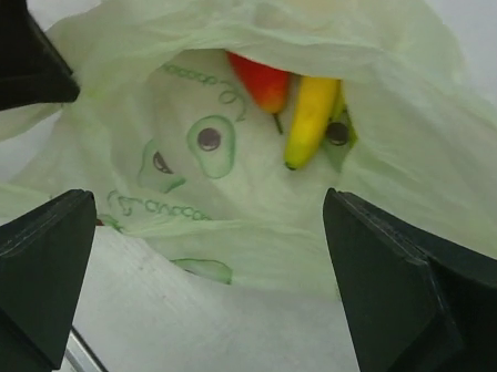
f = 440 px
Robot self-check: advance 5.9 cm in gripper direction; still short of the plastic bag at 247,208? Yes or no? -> yes
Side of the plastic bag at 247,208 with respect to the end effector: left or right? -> Right, no doubt.
